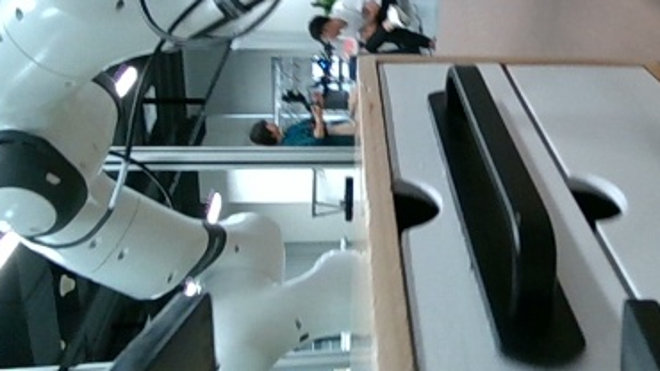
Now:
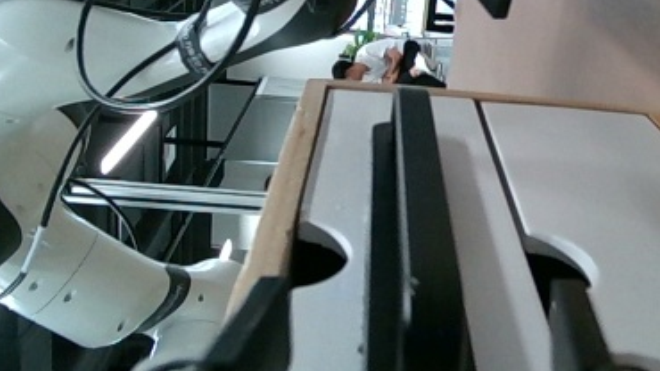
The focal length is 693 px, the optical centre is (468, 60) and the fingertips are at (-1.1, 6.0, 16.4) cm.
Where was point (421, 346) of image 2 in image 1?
[530, 257]
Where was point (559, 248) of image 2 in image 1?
[595, 185]
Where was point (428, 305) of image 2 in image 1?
[530, 228]
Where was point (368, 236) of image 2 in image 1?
[451, 186]
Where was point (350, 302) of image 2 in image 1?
[453, 235]
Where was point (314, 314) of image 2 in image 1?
[429, 247]
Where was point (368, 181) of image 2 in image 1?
[437, 142]
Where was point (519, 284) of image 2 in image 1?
[571, 213]
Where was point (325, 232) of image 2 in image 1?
[415, 186]
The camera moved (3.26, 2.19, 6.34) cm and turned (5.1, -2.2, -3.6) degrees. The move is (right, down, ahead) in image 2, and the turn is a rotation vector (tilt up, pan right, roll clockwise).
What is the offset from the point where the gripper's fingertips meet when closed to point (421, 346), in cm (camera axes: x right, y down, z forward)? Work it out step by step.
In image 1: (530, 257)
Lens distortion: small
With the camera's turn undone = (530, 257) rotated by (-5.1, 2.2, 3.6) degrees = (544, 331)
Disparity in x = 544 − 421 = 123 px
Pixels from centre = 544 − 468 = 76 px
Depth = (focal length × move right − pixels from centre × move ahead) ÷ disparity = (693 × 3.26 − 76 × 6.34) ÷ 123 = (2259.18 − 481.84) ÷ 123 = 1777.34 ÷ 123 = 14.4 cm
Right of the camera = (x − centre x) × depth ÷ focal length = (421 − 468) × 14.4 ÷ 693 = -1.0 cm
Down from the camera = (y − centre y) × depth ÷ focal length = (346 − 60) × 14.4 ÷ 693 = 5.9 cm
From the fingertips = (right, down, depth) − fingertips = (-1.0, 5.9, 14.4) − (-1.1, 6.0, 16.4) = (0.1, -0.1, -2.0) cm
Between the fingers? yes
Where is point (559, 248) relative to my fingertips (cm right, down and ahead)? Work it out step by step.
In image 1: (595, 185)
Lens distortion: small
With the camera's turn undone = (595, 185) rotated by (-5.1, 2.2, 3.6) degrees = (615, 260)
Disparity in x = 615 − 559 = 56 px
Pixels from centre = 615 − 468 = 147 px
Depth = (focal length × move right − pixels from centre × move ahead) ÷ disparity = (693 × 3.26 − 147 × 6.34) ÷ 56 = (2259.18 − 931.98) ÷ 56 = 1327.2 ÷ 56 = 23.7 cm
Right of the camera = (x − centre x) × depth ÷ focal length = (559 − 468) × 23.7 ÷ 693 = 3.1 cm
Down from the camera = (y − centre y) × depth ÷ focal length = (248 − 60) × 23.7 ÷ 693 = 6.4 cm
From the fingertips = (right, down, depth) − fingertips = (3.1, 6.4, 23.7) − (-1.1, 6.0, 16.4) = (4.2, 0.4, 7.3) cm
Between the fingers? no
